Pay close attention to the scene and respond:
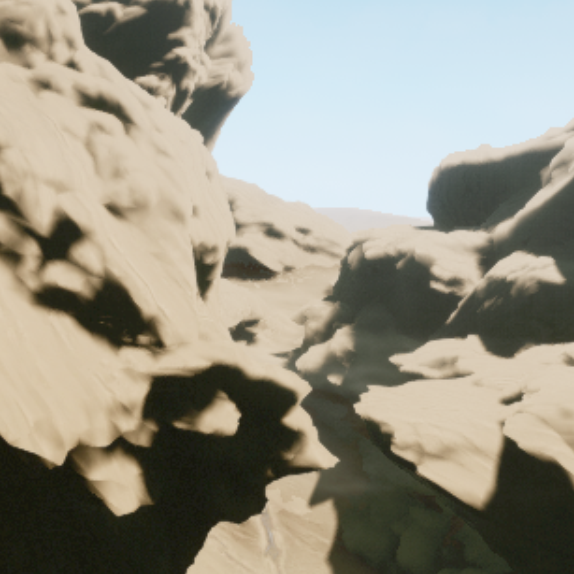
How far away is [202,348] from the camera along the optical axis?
93.6ft

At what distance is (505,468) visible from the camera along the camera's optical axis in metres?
37.6

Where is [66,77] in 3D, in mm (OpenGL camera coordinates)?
(-13649, 12899, -34179)

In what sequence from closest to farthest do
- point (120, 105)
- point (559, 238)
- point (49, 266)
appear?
point (49, 266), point (120, 105), point (559, 238)

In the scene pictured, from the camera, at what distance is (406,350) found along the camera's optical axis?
2714 inches

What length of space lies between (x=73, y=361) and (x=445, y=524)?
1530 inches

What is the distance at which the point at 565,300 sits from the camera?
58.6 metres

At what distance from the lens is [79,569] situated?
26.0m

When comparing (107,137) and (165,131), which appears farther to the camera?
(165,131)

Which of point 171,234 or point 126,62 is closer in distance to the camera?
point 171,234

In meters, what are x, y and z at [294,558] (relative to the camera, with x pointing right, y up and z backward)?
(0.21, -20.89, -52.40)

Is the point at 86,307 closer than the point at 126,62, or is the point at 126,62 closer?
the point at 86,307

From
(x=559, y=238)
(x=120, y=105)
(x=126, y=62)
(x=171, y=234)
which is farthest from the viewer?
(x=559, y=238)

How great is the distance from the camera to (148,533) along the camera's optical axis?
2783 centimetres

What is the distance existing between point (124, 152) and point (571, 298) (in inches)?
1747

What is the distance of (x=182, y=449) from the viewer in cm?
2735

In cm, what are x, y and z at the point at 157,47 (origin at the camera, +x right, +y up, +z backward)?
(-1198, 2210, -5139)

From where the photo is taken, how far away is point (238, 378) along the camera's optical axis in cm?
2864

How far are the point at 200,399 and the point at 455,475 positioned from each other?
55.3 ft

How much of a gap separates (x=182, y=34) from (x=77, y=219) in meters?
31.6

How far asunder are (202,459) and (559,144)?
229 feet

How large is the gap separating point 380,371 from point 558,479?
3203 cm

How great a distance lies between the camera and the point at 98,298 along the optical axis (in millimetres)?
27991
